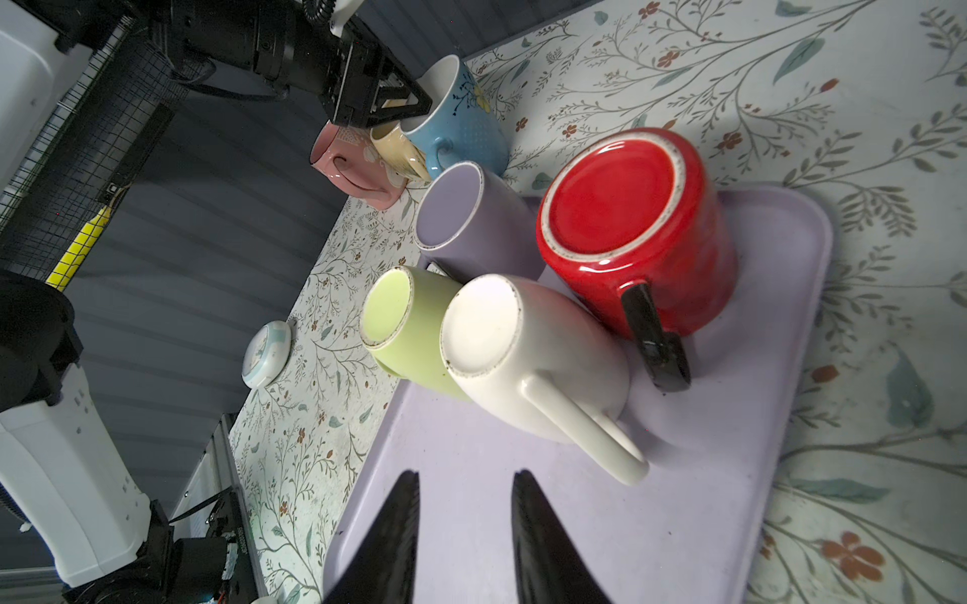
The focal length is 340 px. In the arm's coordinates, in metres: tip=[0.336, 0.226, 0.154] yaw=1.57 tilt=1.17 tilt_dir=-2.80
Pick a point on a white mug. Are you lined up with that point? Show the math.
White mug: at (532, 357)
Where the gripper would land if lowered straight down: (621, 509)
Offset right in the picture ≈ 0.003 m
Offset up in the picture ≈ 0.052 m
Picture right, in the arm's axes = (cos(yaw), sin(yaw)) = (cos(1.57), sin(1.57)) = (0.001, 1.000)
Picture up, in the arm's axes = (-sin(yaw), cos(yaw)) = (-1.000, 0.001)
Move = offset right × picture right + offset up × picture up = 0.003 × (0.001, 1.000) + 0.052 × (-1.000, 0.001) = (-0.052, 0.003) m
New position = tip + move = (0.336, 0.226) + (-0.052, 0.003) = (0.284, 0.229) m
Length of the move = √((-0.052)² + 0.003²) = 0.052 m
Lined up (within 0.02 m)? 0.052 ≥ 0.02, so no
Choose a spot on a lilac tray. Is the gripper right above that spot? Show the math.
Lilac tray: at (666, 535)
Where the gripper would land if lowered straight down: (621, 509)
Offset right in the picture ≈ 0.019 m
Offset up in the picture ≈ -0.011 m
Picture right, in the arm's axes = (cos(yaw), sin(yaw)) = (cos(1.57), sin(1.57)) = (0.001, 1.000)
Picture up, in the arm's axes = (-sin(yaw), cos(yaw)) = (-1.000, 0.001)
Move = offset right × picture right + offset up × picture up = 0.019 × (0.001, 1.000) + (-0.011) × (-1.000, 0.001) = (0.011, 0.019) m
New position = tip + move = (0.336, 0.226) + (0.011, 0.019) = (0.347, 0.245) m
Length of the move = √(0.011² + 0.019²) = 0.022 m
Lined up (within 0.02 m)? 0.022 ≥ 0.02, so no
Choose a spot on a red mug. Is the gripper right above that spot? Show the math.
Red mug: at (632, 233)
Where the gripper would land if lowered straight down: (621, 509)
Offset right in the picture ≈ 0.056 m
Offset up in the picture ≈ 0.095 m
Picture right, in the arm's axes = (cos(yaw), sin(yaw)) = (cos(1.57), sin(1.57)) = (0.001, 1.000)
Picture up, in the arm's axes = (-sin(yaw), cos(yaw)) = (-1.000, 0.001)
Move = offset right × picture right + offset up × picture up = 0.056 × (0.001, 1.000) + 0.095 × (-1.000, 0.001) = (-0.095, 0.056) m
New position = tip + move = (0.336, 0.226) + (-0.095, 0.056) = (0.241, 0.282) m
Length of the move = √((-0.095)² + 0.056²) = 0.110 m
Lined up (within 0.02 m)? 0.110 ≥ 0.02, so no
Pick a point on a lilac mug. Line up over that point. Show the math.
Lilac mug: at (475, 219)
Where the gripper would land if lowered straight down: (621, 509)
Offset right in the picture ≈ -0.031 m
Offset up in the picture ≈ 0.159 m
Picture right, in the arm's axes = (cos(yaw), sin(yaw)) = (cos(1.57), sin(1.57)) = (0.001, 1.000)
Picture up, in the arm's axes = (-sin(yaw), cos(yaw)) = (-1.000, 0.001)
Move = offset right × picture right + offset up × picture up = -0.031 × (0.001, 1.000) + 0.159 × (-1.000, 0.001) = (-0.159, -0.031) m
New position = tip + move = (0.336, 0.226) + (-0.159, -0.031) = (0.177, 0.195) m
Length of the move = √((-0.159)² + (-0.031)²) = 0.162 m
Lined up to begin with (within 0.02 m)? 0.162 ≥ 0.02, so no
